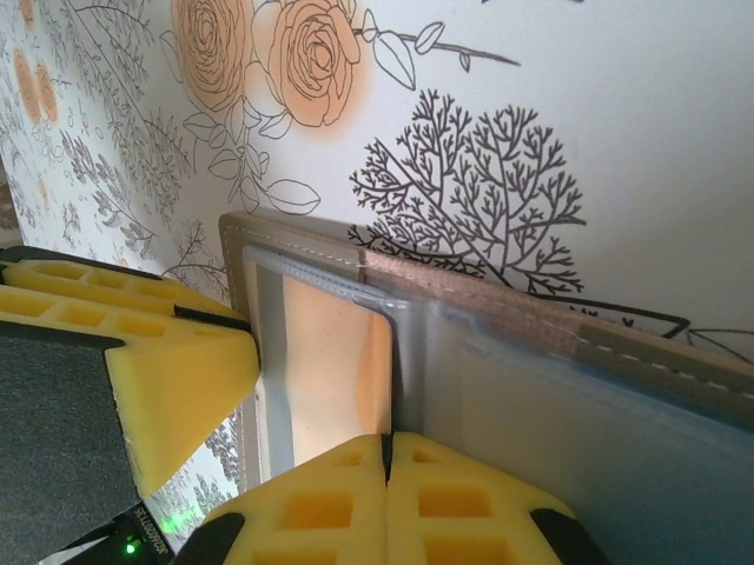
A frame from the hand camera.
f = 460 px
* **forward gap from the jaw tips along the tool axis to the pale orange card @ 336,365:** 1.5 cm
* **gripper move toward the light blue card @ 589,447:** right 2.8 cm / up 2.3 cm / back 2.1 cm
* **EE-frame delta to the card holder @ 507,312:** right 1.8 cm / up 3.7 cm / back 0.7 cm
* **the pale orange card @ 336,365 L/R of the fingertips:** left
